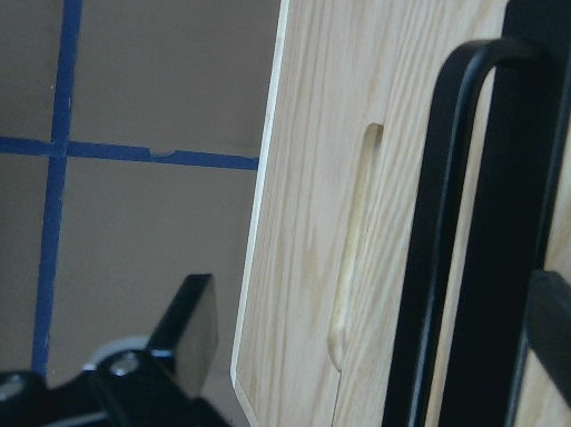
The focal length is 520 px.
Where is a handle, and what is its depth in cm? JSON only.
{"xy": [535, 56], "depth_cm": 14.8}
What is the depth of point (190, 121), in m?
0.35
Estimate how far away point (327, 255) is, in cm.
27.4
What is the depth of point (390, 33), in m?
0.23
